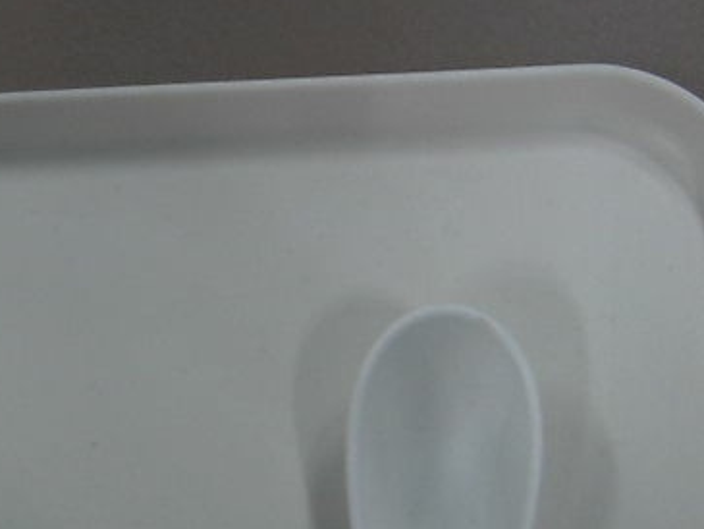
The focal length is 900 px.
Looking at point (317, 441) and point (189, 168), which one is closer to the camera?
point (317, 441)

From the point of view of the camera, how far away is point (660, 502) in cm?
17.5

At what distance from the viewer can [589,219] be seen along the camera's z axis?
196mm

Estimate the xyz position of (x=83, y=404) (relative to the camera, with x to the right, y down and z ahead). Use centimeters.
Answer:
(-5.4, 2.8, 18.0)

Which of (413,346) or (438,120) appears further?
(438,120)

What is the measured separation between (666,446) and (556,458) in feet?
0.074

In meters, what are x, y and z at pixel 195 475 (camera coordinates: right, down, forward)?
(-0.031, 0.041, 0.175)

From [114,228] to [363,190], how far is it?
54 mm

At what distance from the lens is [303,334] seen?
0.186 meters

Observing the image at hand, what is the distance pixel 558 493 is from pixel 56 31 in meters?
0.152

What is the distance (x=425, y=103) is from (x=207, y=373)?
75 millimetres

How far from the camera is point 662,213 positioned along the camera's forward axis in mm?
196

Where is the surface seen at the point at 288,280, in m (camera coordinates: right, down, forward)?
(-0.013, 0.003, 0.190)

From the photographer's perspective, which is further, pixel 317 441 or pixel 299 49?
pixel 299 49

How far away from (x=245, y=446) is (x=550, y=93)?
0.100 m

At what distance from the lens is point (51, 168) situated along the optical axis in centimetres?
19.8

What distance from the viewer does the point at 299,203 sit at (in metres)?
0.196

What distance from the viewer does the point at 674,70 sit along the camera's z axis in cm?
21.1

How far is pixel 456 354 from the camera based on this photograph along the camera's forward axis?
0.170m

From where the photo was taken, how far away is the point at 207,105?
196mm

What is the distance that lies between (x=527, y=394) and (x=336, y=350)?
0.040 m
